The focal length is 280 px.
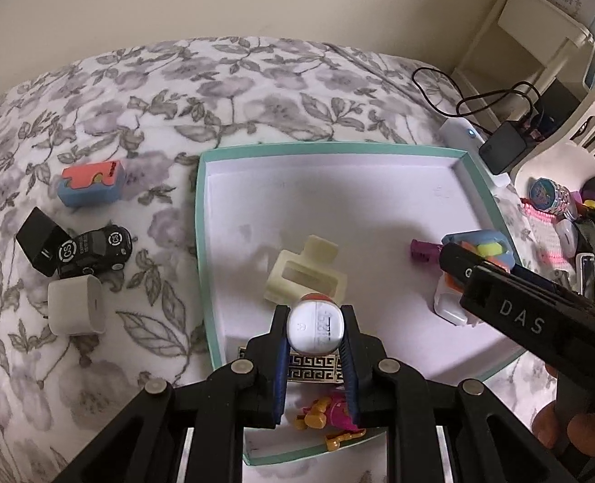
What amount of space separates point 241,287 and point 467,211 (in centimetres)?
25.5

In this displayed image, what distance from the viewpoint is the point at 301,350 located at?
101 mm

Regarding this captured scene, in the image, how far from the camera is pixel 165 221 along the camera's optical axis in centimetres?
21.5

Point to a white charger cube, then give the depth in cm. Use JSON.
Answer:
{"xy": [75, 305], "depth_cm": 14.8}

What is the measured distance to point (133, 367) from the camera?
0.16 m

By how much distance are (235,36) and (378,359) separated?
498 mm

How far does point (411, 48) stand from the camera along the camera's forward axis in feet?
1.43

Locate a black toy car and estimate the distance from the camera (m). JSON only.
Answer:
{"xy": [93, 248], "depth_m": 0.170}

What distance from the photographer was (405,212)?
25.5cm

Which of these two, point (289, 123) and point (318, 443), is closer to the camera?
point (318, 443)

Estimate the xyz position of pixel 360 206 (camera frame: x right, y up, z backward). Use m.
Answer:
(0.057, 0.032, -0.249)

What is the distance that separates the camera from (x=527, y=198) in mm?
344

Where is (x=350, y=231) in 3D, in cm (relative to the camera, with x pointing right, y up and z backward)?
(4.5, 0.9, -23.6)

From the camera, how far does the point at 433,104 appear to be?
0.37 metres

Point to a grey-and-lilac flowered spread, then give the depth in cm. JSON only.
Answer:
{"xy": [98, 121], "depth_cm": 24.6}

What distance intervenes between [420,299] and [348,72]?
0.33 meters

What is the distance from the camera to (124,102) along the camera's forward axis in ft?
0.87

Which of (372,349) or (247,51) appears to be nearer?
(372,349)

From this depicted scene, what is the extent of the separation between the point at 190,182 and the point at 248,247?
0.08 meters

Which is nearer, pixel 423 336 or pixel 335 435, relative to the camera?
pixel 335 435
